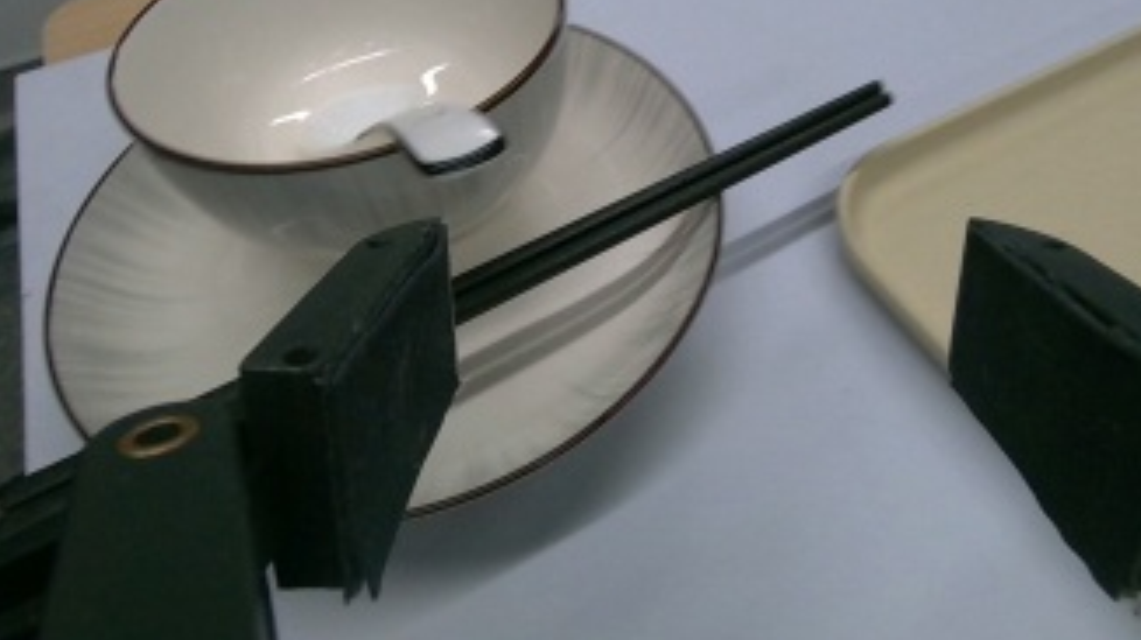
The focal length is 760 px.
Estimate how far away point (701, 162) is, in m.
0.207
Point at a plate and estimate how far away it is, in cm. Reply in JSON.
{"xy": [173, 292], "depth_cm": 22.0}
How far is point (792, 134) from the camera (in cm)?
21.5
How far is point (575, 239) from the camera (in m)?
0.192
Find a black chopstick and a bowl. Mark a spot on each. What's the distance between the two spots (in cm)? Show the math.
Black chopstick: at (568, 246), depth ≈ 19.2 cm
Bowl: at (372, 19), depth ≈ 24.2 cm
Offset across the image ≈ 9.7 cm
Depth offset = 24.2 - 19.2 = 5.0 cm
Straight-line distance = sqrt(offset across the image^2 + depth offset^2) = sqrt(9.7^2 + 5.0^2) = 10.9 cm
